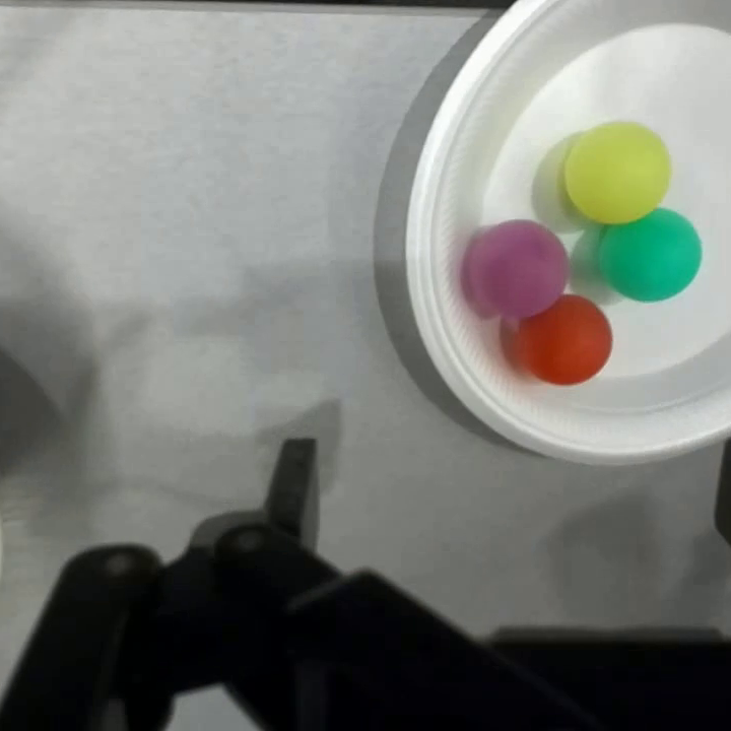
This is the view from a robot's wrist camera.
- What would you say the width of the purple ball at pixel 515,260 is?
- It's about 4.3 centimeters across.
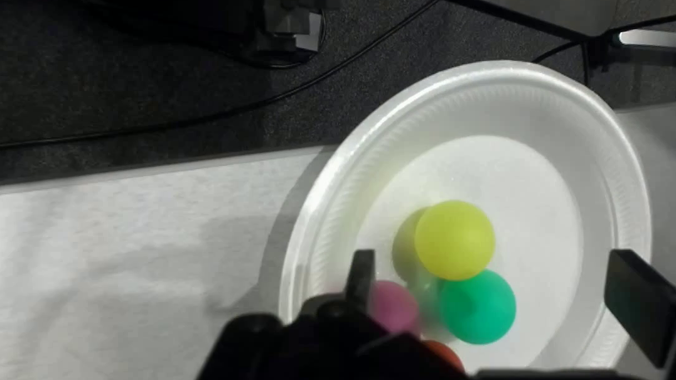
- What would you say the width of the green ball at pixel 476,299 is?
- It's about 3.8 centimeters across.
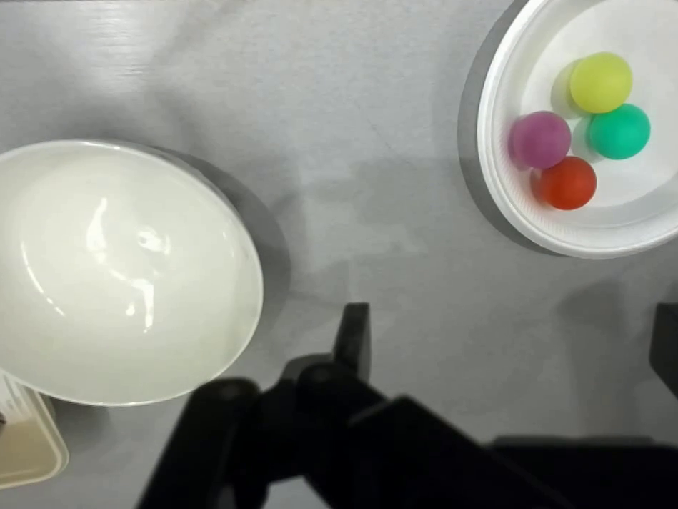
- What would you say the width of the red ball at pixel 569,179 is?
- It's about 4.0 centimeters across.
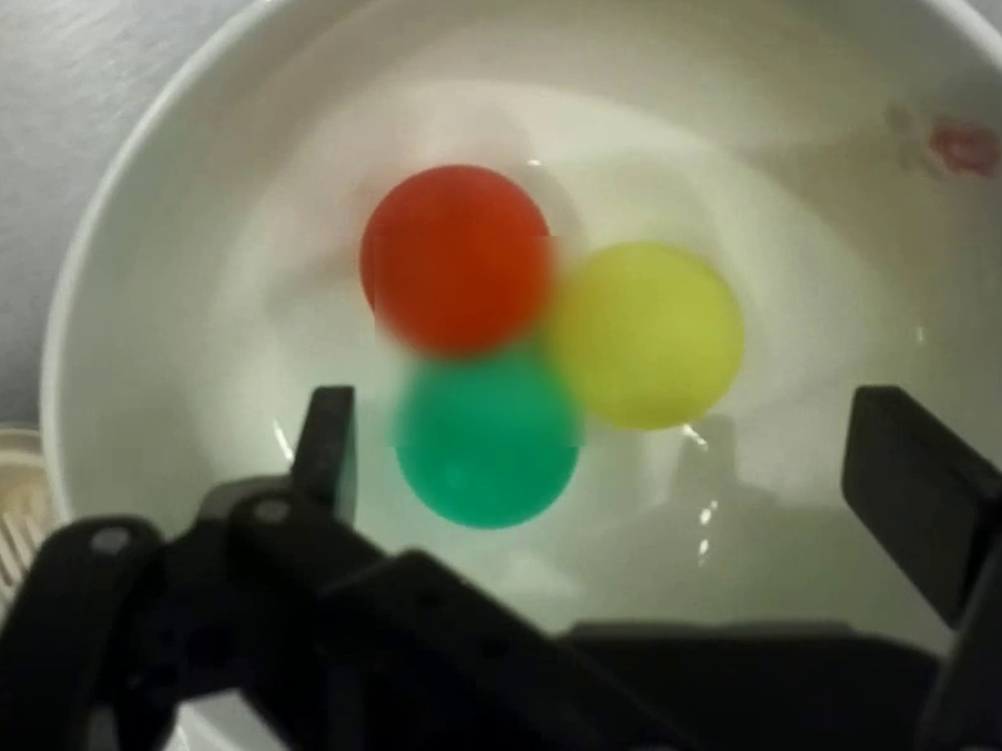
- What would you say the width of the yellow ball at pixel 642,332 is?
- It's about 4.1 centimeters across.
